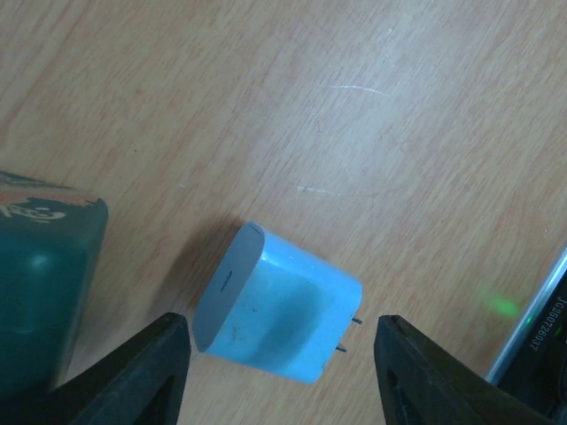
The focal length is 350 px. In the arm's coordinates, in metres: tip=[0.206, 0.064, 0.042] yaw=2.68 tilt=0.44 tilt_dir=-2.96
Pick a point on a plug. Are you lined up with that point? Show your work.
Plug: pixel (283, 372)
Spot straight below the gripper: (270, 314)
Gap right in the picture: about 0.005 m
Gap up in the picture: about -0.022 m
Picture right, in the arm's axes = (cos(yaw), sin(yaw)) = (cos(2.68), sin(2.68)) = (-0.895, 0.445)
Picture up, in the arm's axes = (-sin(yaw), cos(yaw)) = (-0.445, -0.895)
Move = gap right * picture right + gap up * picture up = 0.005 * (-0.895, 0.445) + (-0.022) * (-0.445, -0.895) = (0.005, 0.022) m
New position = tip + move = (0.206, 0.064) + (0.005, 0.022) = (0.211, 0.086) m
Distance to move = sqrt(0.005^2 + 0.022^2) = 0.023 m
Lined up (within 0.02 m)? 0.023 >= 0.02, so no
